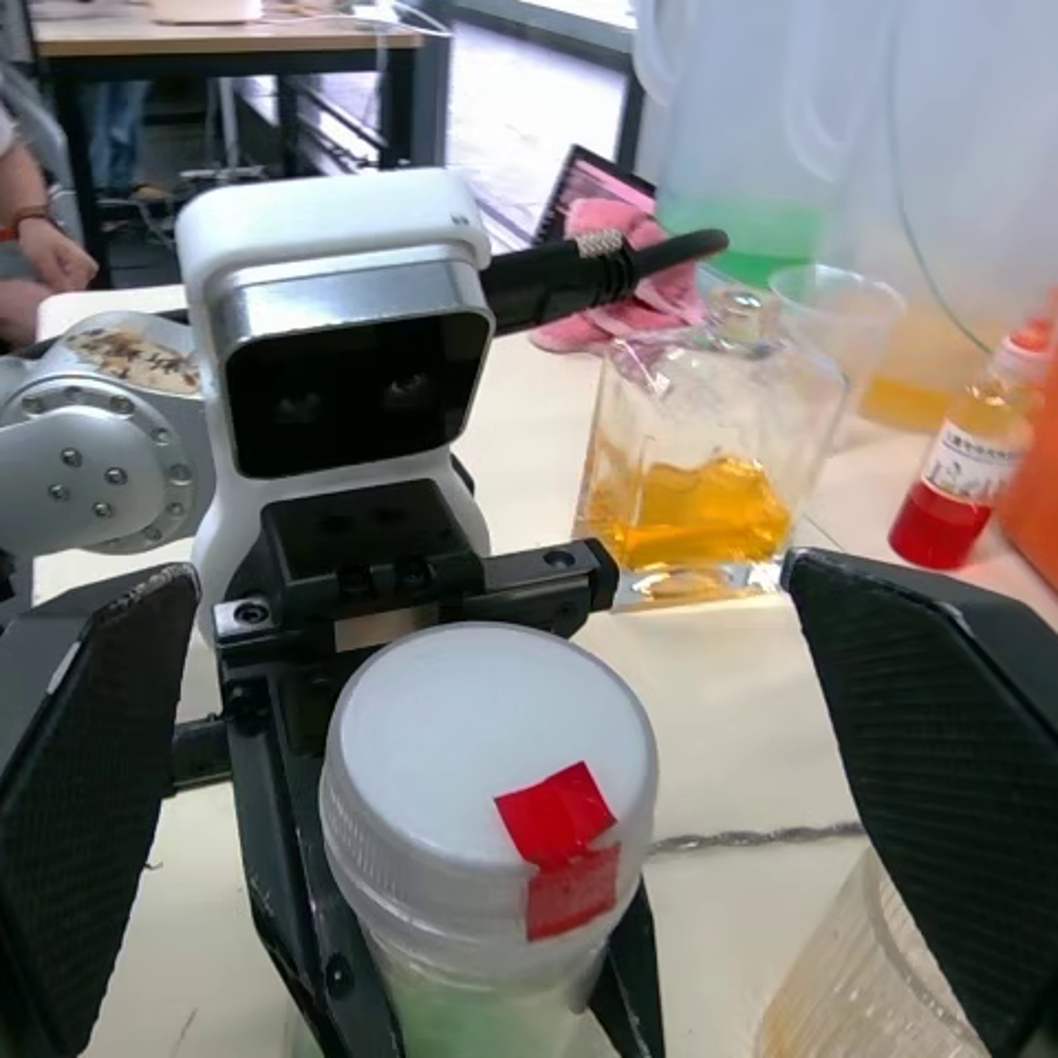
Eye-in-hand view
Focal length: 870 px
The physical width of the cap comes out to 4cm.
